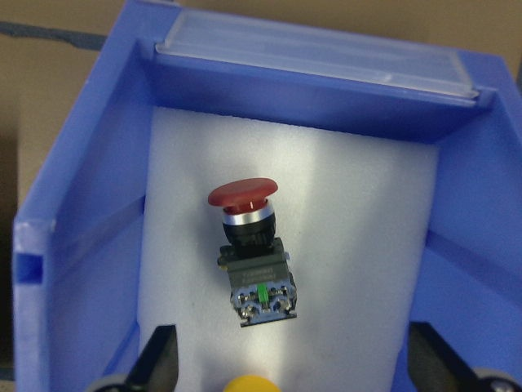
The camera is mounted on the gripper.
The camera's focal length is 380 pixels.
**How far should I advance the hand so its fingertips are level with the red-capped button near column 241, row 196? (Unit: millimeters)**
43

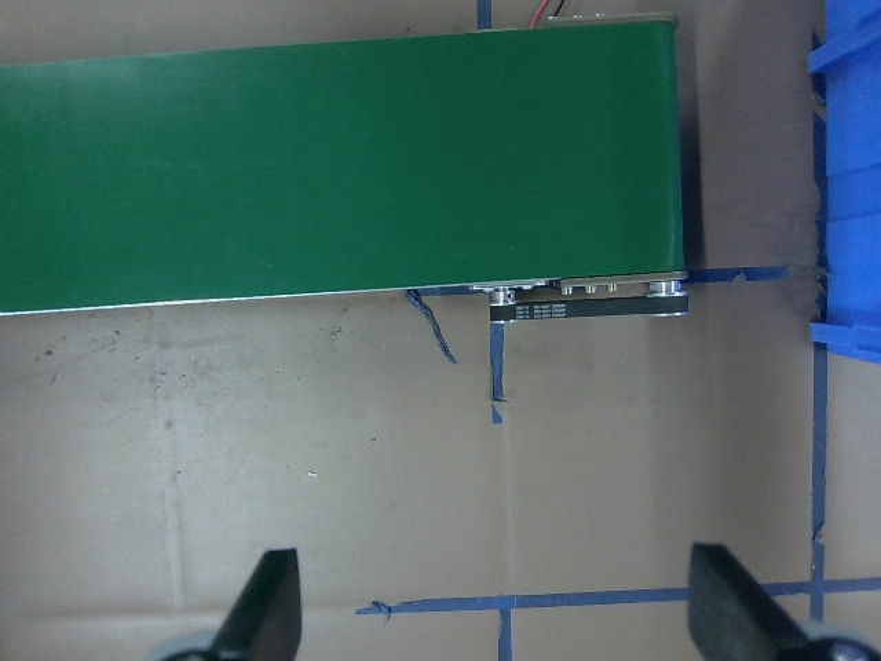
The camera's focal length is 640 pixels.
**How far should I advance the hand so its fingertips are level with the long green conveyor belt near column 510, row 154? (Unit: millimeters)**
246

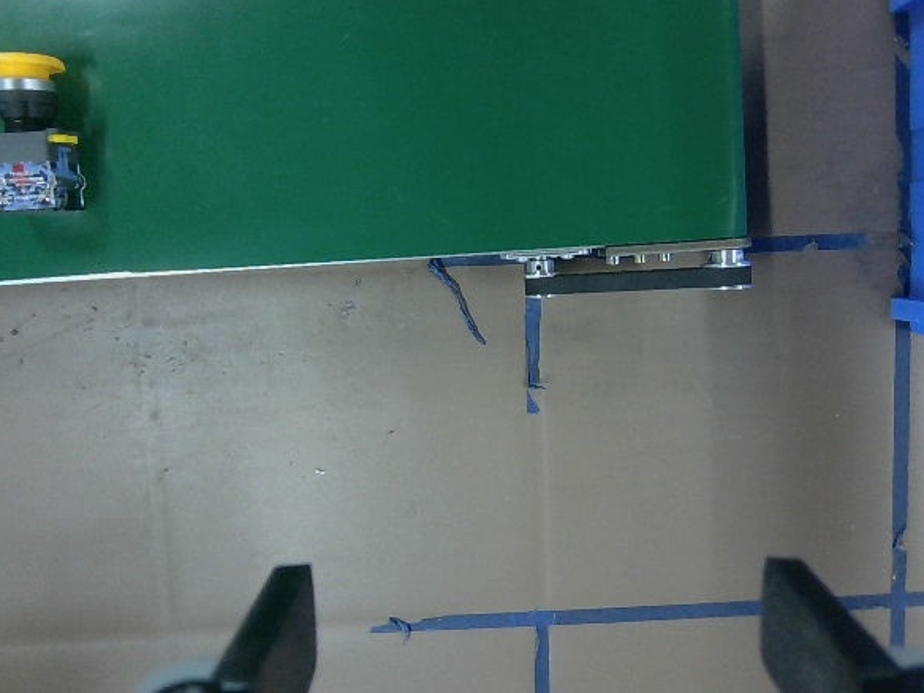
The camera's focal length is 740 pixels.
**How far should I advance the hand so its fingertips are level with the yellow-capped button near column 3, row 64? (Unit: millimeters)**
227

